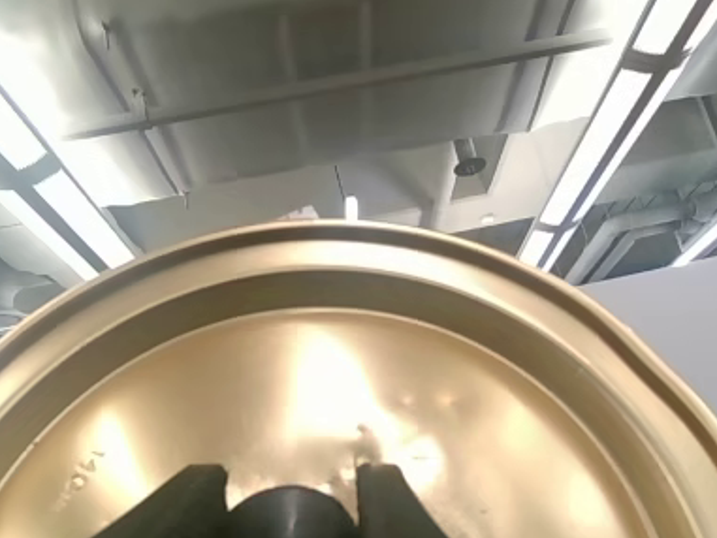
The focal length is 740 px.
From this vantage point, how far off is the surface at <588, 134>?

About 2.65 metres

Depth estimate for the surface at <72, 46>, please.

About 1.95 metres

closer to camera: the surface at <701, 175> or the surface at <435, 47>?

The surface at <435, 47>

